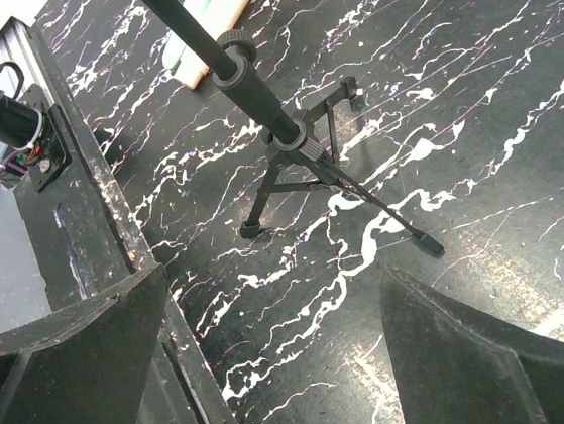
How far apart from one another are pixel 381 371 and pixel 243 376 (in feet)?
0.38

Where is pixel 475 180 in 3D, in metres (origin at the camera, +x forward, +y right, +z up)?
(0.285, 0.139, 0.023)

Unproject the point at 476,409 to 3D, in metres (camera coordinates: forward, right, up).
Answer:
(0.077, 0.039, -0.039)

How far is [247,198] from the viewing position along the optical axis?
0.37m

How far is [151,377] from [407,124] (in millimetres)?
322

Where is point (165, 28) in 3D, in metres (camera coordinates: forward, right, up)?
(0.504, -0.148, 0.233)

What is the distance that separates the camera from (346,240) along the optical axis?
31.6 cm

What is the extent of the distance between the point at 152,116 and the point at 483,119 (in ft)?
1.15

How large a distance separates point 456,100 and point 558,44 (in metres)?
0.07

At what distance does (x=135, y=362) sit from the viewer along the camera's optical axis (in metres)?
0.12

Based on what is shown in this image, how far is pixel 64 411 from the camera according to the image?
0.08 m

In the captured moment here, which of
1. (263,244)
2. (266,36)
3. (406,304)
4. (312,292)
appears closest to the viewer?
(406,304)

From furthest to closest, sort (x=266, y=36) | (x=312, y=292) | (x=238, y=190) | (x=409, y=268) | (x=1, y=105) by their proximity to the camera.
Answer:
(x=1, y=105) > (x=266, y=36) > (x=238, y=190) > (x=312, y=292) > (x=409, y=268)

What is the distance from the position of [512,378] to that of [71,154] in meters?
0.57

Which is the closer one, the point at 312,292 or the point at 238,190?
the point at 312,292

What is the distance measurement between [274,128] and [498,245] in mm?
169

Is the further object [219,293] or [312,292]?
[219,293]

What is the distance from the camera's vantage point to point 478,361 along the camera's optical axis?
7.6cm

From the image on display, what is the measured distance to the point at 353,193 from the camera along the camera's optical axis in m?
0.29

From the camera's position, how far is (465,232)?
27.8 cm

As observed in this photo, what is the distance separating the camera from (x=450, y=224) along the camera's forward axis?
28.4cm

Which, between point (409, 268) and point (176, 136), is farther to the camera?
point (176, 136)

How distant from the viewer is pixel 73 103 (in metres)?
0.56
